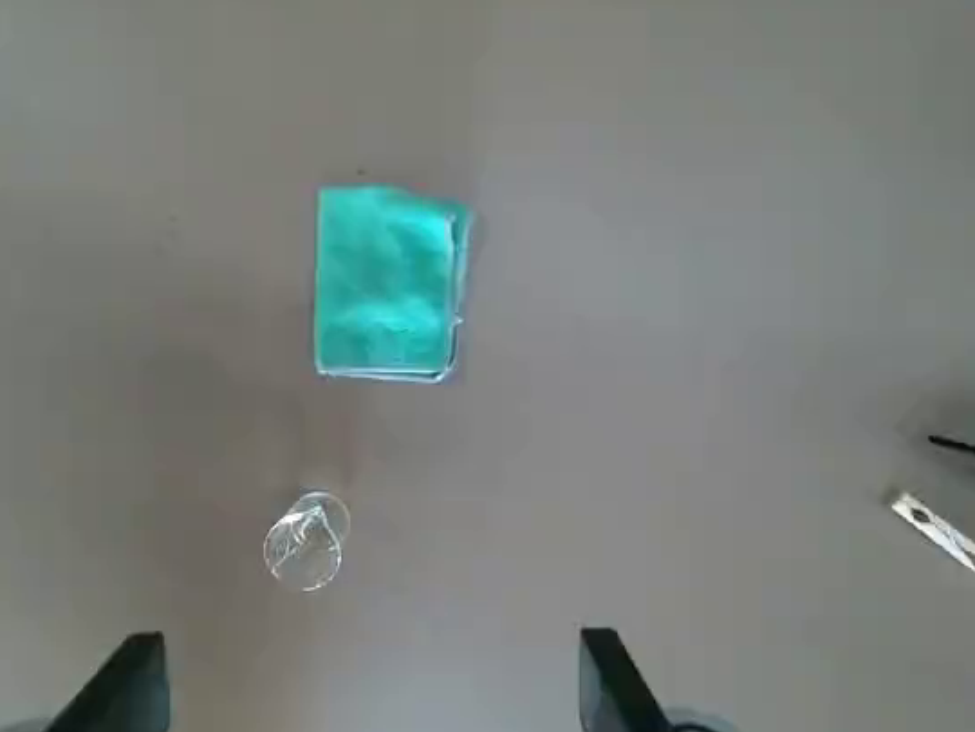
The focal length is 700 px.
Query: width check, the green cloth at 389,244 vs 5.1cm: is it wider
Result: yes
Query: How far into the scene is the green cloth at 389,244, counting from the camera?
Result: 21.2in
